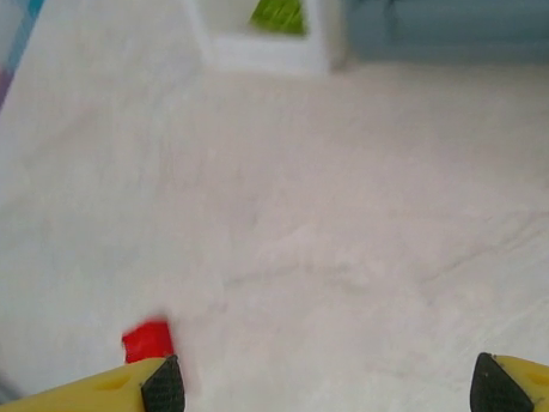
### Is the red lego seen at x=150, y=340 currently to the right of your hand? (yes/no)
no

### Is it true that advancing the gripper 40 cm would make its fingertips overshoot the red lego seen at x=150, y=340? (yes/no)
yes

